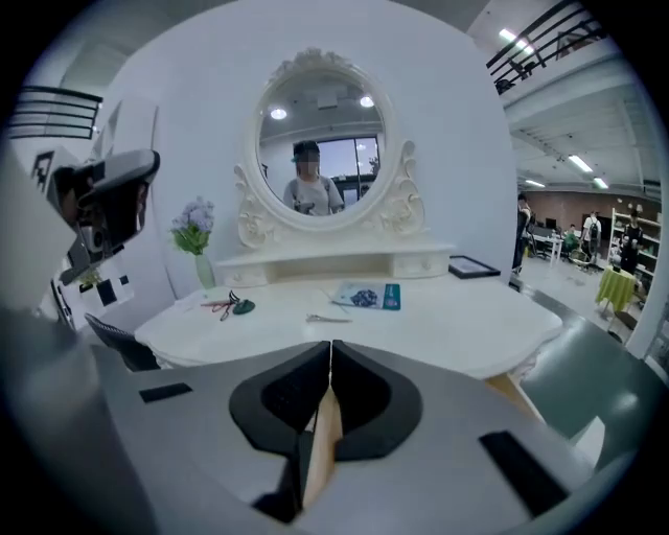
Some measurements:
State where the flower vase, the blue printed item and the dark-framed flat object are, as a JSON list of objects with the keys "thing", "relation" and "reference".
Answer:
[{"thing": "flower vase", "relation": "next to", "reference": "mirror stand"}, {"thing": "blue printed item", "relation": "on", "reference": "white table"}, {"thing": "dark-framed flat object", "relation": "on", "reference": "white table"}]
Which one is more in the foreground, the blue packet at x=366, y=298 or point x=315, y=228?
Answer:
The blue packet at x=366, y=298, it seems.
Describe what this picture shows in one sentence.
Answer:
A wide-angle view from above a gripper shows a white vanity table with an ornate oval mirror reflecting a person, a vase of purple flowers and a few small items, with a busy open room off to the right.
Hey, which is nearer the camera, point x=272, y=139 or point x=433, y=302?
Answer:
Going with point x=433, y=302.
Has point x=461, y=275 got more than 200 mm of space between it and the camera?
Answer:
yes
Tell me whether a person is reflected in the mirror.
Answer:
Yes, a person is reflected.
